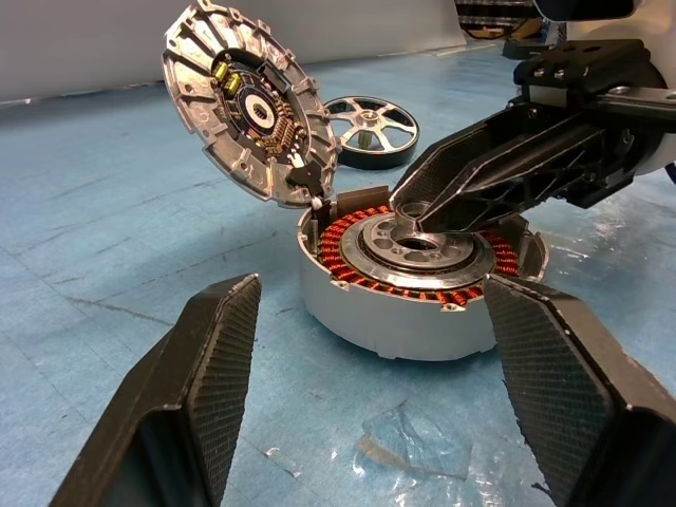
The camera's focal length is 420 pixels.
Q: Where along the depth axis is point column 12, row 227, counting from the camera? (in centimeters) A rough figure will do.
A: 23 cm.
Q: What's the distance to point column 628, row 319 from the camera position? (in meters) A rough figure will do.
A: 0.17 m.
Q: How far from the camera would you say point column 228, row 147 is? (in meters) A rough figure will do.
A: 0.15 m.
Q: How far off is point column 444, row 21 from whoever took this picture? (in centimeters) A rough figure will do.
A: 94 cm.
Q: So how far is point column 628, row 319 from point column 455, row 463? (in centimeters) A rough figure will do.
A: 11 cm.
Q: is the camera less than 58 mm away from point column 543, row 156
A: No.
